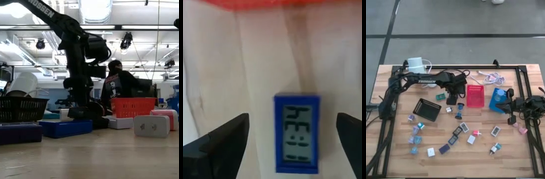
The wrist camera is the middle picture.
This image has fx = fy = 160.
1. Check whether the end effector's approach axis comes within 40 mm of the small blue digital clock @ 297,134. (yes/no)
yes
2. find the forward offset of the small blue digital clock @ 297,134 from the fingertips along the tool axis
The small blue digital clock @ 297,134: 9 mm.
